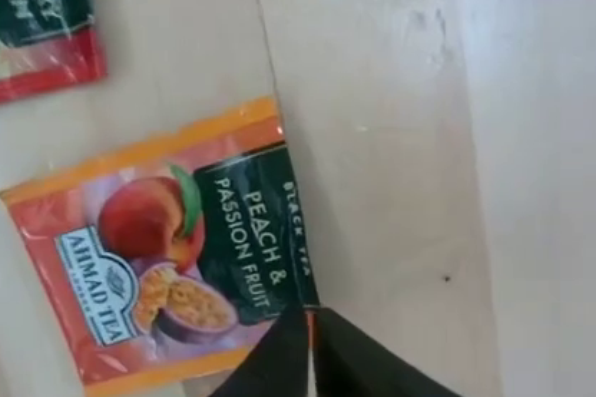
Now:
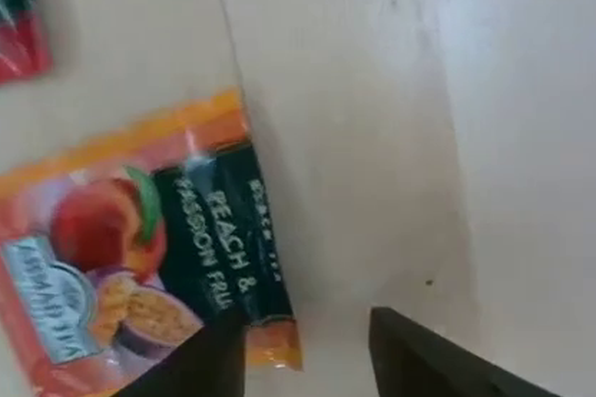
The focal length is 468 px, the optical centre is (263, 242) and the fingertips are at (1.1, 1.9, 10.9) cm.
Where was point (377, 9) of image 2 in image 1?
[405, 25]
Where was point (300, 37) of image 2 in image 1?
[332, 52]
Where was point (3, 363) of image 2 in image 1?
[51, 345]
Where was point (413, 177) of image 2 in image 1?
[433, 181]
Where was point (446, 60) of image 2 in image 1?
[468, 72]
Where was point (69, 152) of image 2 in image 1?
[119, 152]
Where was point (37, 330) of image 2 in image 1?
[85, 315]
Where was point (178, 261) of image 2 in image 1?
[215, 254]
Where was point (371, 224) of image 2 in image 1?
[394, 224]
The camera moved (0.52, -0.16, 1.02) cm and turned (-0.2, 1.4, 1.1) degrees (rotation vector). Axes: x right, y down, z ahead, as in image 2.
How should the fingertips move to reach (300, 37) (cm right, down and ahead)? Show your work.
Match in image 1: (332, 52)
Lens distortion: small
Without the rotation = (332, 52) rotated by (0.2, -1.4, -1.1) degrees = (317, 50)
Shift in x = 317 − 300 = 17 px
Pixels from centre = 317 − 263 = 54 px
Depth = (focal length × move right − pixels from centre × move ahead) ÷ shift = (468 × 0.52 − 54 × 1.02) ÷ 17 = (243.36 − 55.08) ÷ 17 = 188.28 ÷ 17 = 11.1 cm
Right of the camera = (x − centre x) × depth ÷ focal length = (300 − 263) × 11.1 ÷ 468 = 0.9 cm
Down from the camera = (y − centre y) × depth ÷ focal length = (37 − 242) × 11.1 ÷ 468 = -4.9 cm
Offset = (right, down, depth) − fingertips = (0.9, -4.9, 11.1) − (1.1, 1.9, 10.9) = (-0.2, -6.8, 0.2) cm
Between the fingers? no
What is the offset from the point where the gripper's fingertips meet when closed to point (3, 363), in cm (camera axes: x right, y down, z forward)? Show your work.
Match in image 1: (51, 345)
Lens distortion: small
Without the rotation = (51, 345) rotated by (0.2, -1.4, -1.1) degrees = (39, 349)
Shift in x = 39 − 3 = 36 px
Pixels from centre = 39 − 263 = -224 px
Depth = (focal length × move right − pixels from centre × move ahead) ÷ shift = (468 × 0.52 − (-224) × 1.02) ÷ 36 = (243.36 − (-228.48)) ÷ 36 = 471.84 ÷ 36 = 13.1 cm
Right of the camera = (x − centre x) × depth ÷ focal length = (3 − 263) × 13.1 ÷ 468 = -7.3 cm
Down from the camera = (y − centre y) × depth ÷ focal length = (363 − 242) × 13.1 ÷ 468 = 3.4 cm
Offset = (right, down, depth) − fingertips = (-7.3, 3.4, 13.1) − (1.1, 1.9, 10.9) = (-8.4, 1.5, 2.2) cm
Between the fingers? no
